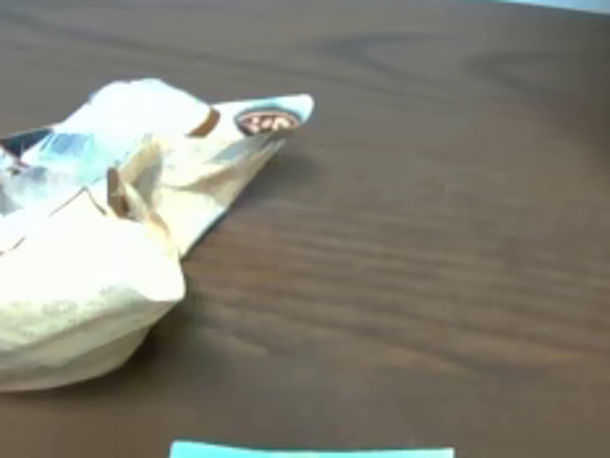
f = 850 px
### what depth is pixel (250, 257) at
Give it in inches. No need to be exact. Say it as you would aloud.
fourteen inches

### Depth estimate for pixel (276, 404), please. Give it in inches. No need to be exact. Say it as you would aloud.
twelve inches

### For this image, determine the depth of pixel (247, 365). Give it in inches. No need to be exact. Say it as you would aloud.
twelve inches

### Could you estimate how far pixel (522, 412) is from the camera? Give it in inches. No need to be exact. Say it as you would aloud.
twelve inches

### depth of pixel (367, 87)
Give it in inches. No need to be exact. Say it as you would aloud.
nineteen inches

